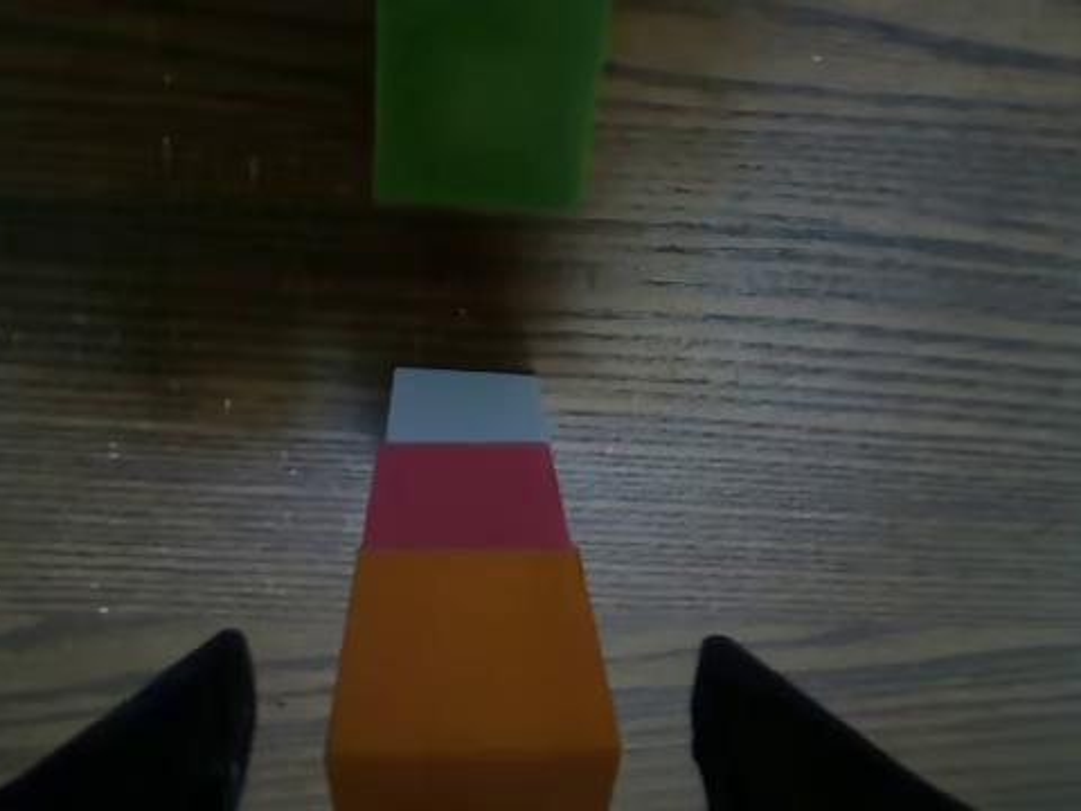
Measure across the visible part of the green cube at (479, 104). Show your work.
Actual span ≈ 2.5 cm
Opposite edges: (374, 102), (594, 107)
Apparent span = sqrt((594 - 374)^2 + (107 - 102)^2) = 220 px
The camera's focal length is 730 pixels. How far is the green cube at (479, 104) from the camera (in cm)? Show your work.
Distance = focal length * actual span / apparent span = 730 * 2.5 / 220 = 8.3 cm
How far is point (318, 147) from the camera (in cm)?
11.1
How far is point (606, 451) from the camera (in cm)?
14.0
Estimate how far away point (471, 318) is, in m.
0.126
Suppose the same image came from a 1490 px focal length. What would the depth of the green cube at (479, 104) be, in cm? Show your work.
Distance = focal length * actual span / apparent span = 1490 * 2.5 / 220 = 16.9 cm
